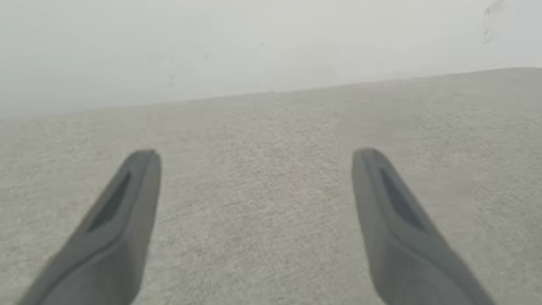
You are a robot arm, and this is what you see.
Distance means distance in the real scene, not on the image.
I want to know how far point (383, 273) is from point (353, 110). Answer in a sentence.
The real-world distance between point (383, 273) and point (353, 110) is approximately 28.7 cm.
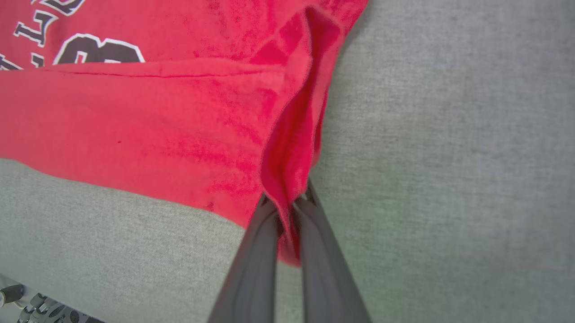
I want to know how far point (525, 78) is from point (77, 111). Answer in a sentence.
The real-world distance between point (525, 78) and point (77, 111) is approximately 27.1 cm.
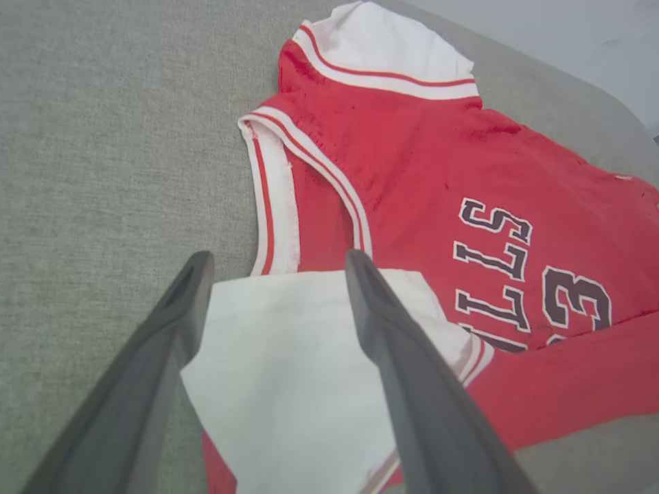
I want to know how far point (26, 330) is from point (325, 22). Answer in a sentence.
The real-world distance between point (26, 330) and point (325, 22) is approximately 26.4 cm.
